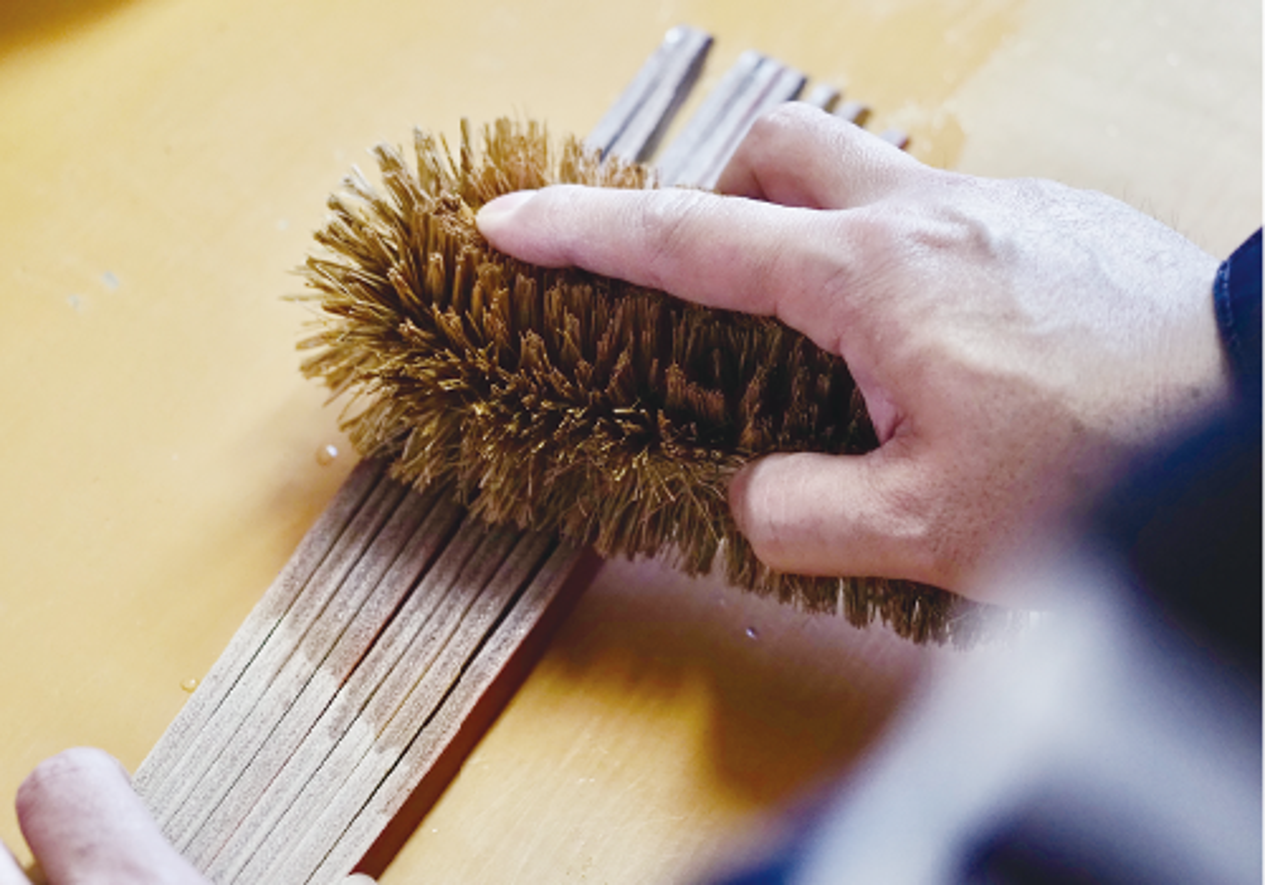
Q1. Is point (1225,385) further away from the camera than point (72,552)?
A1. No

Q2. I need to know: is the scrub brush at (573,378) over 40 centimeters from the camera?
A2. No

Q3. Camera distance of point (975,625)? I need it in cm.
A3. It's about 24.1 centimeters away.

